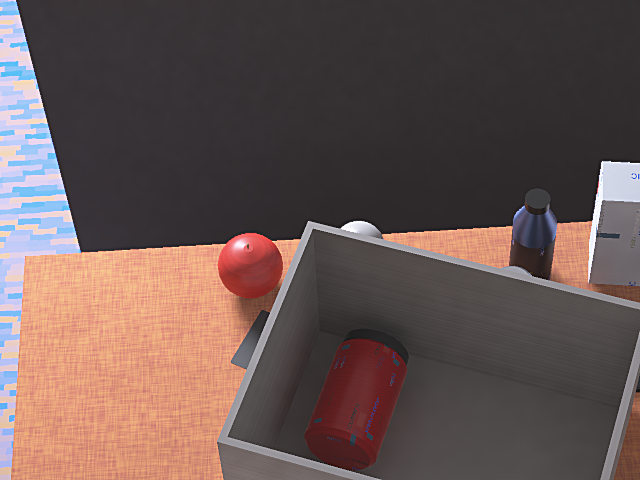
Please verify whether the lens is less than 2 m from pixel (x=226, y=140). Yes or no?
=> no
Find the distance between pixel (x=559, y=369) and the camera. (Unit: m)
=> 2.02 m from the camera.
What's the spatial distance between pixel (x=559, y=369) and the jar at (x=357, y=400) in m?
=> Around 0.25 m, point to point.
Pixel (x=595, y=163) further away than the jar at (x=357, y=400)? Yes or no?
=> yes
From this vantage point, how far off is the bottle at (x=534, y=235) in m?
=> About 2.06 m from the camera.
Is pixel (x=601, y=225) set back farther from the camera than pixel (x=456, y=63)? Yes or no?
=> no
